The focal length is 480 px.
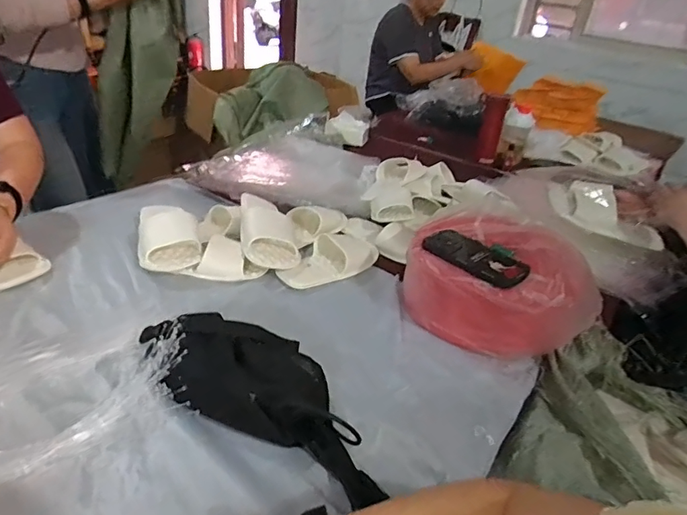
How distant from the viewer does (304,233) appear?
100.8 centimetres

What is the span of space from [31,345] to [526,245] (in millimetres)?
756

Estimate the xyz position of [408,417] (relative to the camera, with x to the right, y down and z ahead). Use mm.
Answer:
(81, 199, 599)

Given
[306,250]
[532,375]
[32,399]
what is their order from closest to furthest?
[32,399], [532,375], [306,250]

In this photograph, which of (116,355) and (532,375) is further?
(532,375)

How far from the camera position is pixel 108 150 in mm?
1471

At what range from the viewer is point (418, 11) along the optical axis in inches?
98.96

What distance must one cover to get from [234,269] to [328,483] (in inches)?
17.04

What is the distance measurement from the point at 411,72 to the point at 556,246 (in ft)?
6.291

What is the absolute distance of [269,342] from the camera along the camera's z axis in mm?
628

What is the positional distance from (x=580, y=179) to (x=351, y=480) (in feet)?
2.796

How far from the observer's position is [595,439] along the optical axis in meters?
0.637

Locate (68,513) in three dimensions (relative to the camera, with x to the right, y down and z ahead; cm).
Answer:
(-26.7, 25.0, 46.9)

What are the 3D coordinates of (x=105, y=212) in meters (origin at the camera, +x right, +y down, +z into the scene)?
(-0.547, -0.104, 1.109)

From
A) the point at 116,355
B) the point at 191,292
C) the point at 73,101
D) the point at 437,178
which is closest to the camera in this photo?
the point at 116,355

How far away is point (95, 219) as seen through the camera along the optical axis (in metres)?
1.068

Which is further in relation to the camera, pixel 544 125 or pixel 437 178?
pixel 544 125

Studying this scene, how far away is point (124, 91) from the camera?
4.605ft

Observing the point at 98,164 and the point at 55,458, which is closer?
the point at 55,458

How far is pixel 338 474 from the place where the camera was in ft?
1.750

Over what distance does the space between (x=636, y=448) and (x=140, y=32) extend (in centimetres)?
150.4

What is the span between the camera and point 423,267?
76.9cm

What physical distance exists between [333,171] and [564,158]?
0.814m
